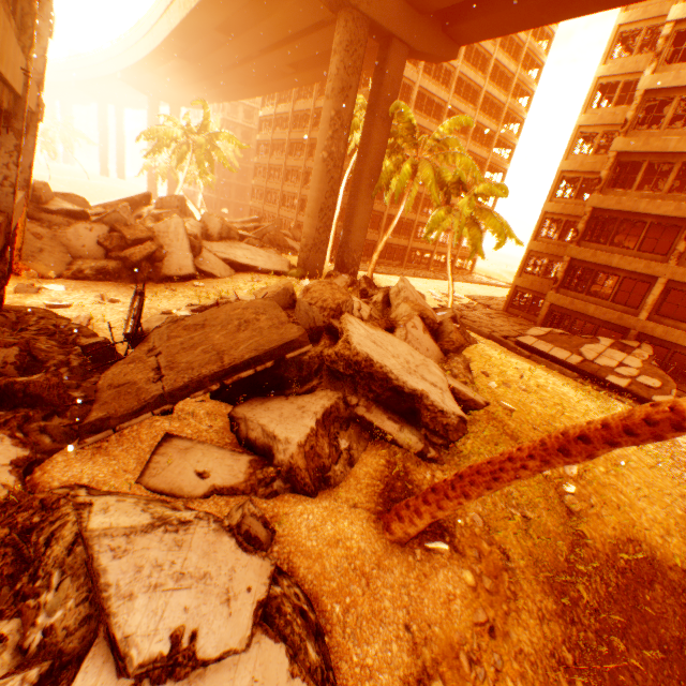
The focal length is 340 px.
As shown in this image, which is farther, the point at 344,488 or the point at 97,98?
the point at 97,98

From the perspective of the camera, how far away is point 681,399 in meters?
3.17

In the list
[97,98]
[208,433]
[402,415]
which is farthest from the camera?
[97,98]

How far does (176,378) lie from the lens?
5535 mm

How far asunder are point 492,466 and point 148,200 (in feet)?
83.9

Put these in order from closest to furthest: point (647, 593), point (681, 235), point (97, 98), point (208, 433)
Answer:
point (208, 433)
point (647, 593)
point (681, 235)
point (97, 98)

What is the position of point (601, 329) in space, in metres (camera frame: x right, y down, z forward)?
(24.39, -1.26, 32.31)

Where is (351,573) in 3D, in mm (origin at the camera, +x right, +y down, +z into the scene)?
(106, 3038, 4512)

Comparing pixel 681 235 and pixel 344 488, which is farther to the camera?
pixel 681 235

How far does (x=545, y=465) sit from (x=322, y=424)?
11.8ft

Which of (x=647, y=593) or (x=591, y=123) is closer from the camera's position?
(x=647, y=593)

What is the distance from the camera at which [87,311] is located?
33.4ft

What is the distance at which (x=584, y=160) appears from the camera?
82.2 feet

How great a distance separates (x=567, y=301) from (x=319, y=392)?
2124cm

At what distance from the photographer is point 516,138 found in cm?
4491

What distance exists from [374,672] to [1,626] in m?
3.69

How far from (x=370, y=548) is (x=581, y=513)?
6.25 m

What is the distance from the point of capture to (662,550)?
27.0 feet

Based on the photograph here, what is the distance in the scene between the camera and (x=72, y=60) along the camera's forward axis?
56.7 metres

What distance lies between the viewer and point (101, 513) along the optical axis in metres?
3.10

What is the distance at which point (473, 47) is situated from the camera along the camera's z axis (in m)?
35.5

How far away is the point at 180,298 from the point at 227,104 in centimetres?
5772

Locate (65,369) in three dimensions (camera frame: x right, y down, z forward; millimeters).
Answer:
(-5522, 523, 6836)
